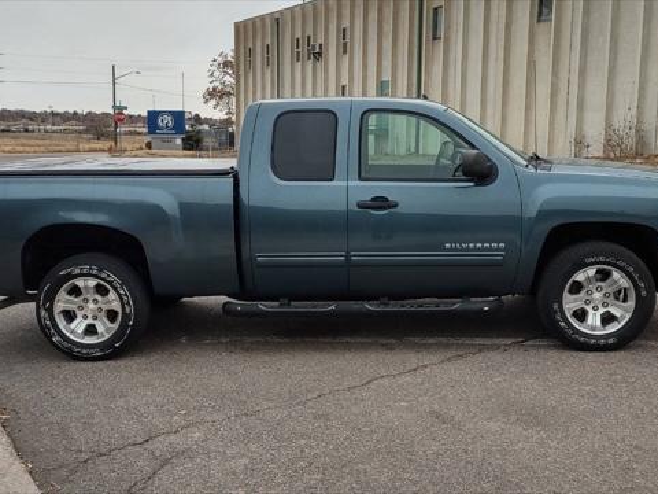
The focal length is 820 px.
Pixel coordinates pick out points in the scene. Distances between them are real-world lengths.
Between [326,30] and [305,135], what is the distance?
122ft

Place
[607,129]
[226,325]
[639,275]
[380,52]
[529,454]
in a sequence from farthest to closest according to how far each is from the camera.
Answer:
[380,52] → [607,129] → [226,325] → [639,275] → [529,454]

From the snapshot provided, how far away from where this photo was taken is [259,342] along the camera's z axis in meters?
6.45

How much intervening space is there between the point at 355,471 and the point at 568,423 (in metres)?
1.34

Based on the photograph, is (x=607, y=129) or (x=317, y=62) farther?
(x=317, y=62)

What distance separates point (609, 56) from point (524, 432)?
2363 centimetres

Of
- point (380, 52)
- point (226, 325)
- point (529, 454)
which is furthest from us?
point (380, 52)

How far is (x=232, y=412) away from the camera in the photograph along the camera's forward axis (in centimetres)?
484

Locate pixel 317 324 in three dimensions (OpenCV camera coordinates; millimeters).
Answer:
(-99, 663, 7005)

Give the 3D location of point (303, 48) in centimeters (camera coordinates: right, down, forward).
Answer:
(-138, -1084, 4477)

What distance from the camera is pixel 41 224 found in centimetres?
586

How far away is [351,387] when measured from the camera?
5248mm

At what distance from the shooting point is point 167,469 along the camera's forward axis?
4049 mm

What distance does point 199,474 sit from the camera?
3.99 m

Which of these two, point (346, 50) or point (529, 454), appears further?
point (346, 50)

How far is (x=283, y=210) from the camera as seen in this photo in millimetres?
5854

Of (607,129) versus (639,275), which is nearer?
(639,275)

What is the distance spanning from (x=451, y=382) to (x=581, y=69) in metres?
23.7

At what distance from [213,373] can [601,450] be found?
8.68ft

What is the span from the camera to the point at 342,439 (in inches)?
172

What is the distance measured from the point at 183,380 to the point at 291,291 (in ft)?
3.49

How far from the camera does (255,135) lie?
6027 mm

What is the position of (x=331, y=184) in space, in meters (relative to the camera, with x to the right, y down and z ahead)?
(0.02, -0.45, 5.89)
